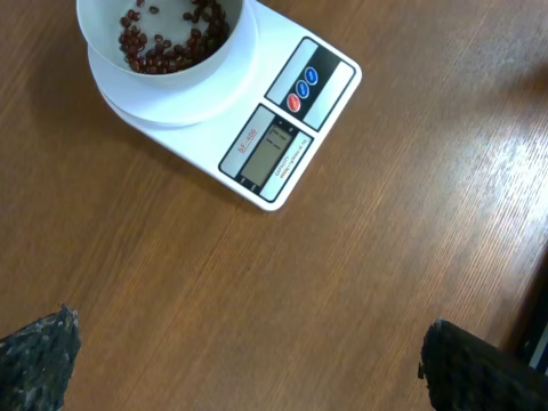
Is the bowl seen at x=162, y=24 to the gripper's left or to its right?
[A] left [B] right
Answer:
[A]
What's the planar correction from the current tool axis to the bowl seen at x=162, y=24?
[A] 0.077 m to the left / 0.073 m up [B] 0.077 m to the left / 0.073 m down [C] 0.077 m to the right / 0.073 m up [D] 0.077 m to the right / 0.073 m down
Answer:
[A]
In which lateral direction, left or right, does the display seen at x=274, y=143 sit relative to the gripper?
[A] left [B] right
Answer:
[B]
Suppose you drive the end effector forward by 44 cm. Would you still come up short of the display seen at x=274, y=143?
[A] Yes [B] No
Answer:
[B]
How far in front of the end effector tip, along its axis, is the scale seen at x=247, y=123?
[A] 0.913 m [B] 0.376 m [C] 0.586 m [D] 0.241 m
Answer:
[D]
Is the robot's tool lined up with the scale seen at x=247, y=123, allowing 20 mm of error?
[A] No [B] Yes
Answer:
[B]
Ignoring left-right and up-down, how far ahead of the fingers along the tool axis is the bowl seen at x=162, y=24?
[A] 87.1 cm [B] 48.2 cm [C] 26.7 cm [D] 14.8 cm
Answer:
[C]
